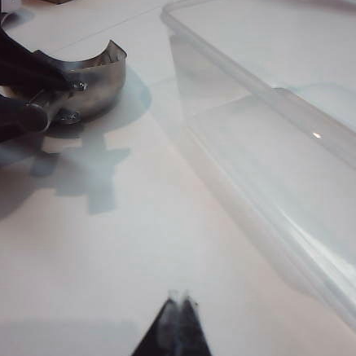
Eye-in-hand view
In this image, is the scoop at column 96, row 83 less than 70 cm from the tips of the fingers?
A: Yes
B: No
A: Yes
